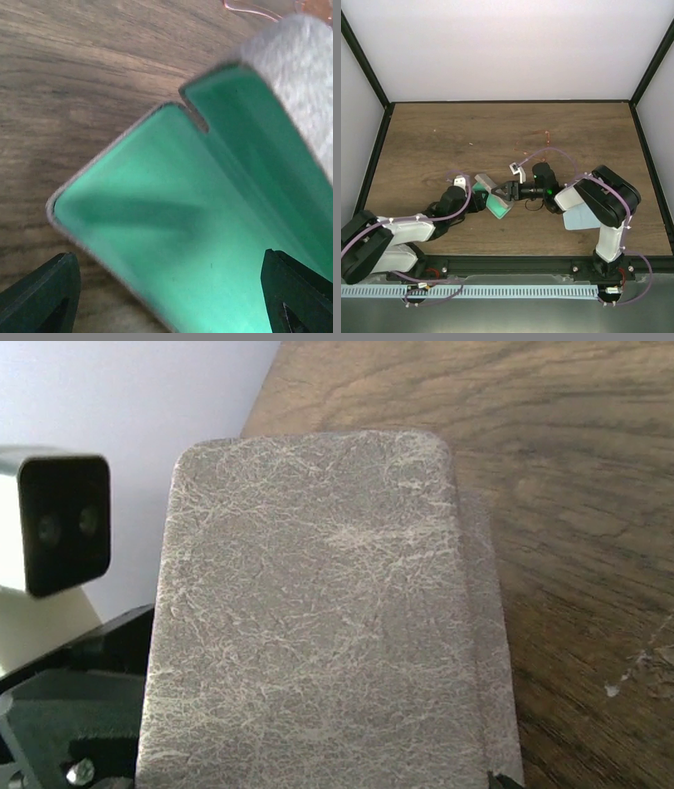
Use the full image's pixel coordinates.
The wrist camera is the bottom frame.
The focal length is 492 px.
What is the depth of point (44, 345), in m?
0.49
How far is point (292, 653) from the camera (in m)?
0.10
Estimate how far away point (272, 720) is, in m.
0.09
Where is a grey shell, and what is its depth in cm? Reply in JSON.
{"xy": [314, 639], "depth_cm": 9.7}
